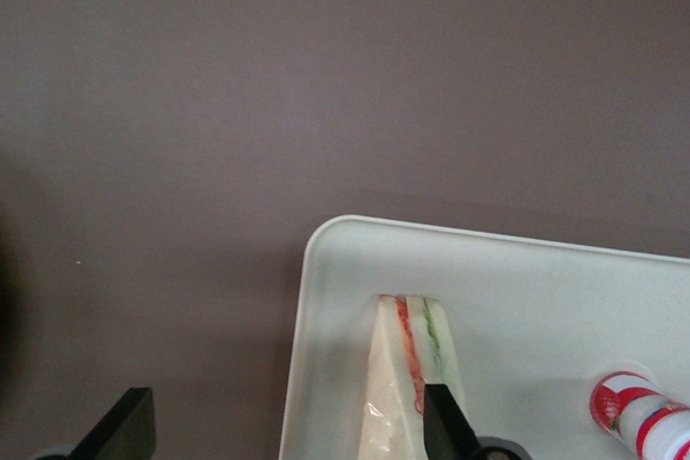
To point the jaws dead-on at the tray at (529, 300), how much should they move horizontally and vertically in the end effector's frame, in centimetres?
17.0 cm right, then 3.4 cm down
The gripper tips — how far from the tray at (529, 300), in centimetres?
24.6 cm
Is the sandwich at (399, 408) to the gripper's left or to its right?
right
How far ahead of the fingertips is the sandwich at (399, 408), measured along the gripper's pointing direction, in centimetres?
11.2 cm
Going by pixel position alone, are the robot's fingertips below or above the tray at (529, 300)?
below
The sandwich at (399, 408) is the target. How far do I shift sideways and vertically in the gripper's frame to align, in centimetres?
6.3 cm right, then 8.3 cm down
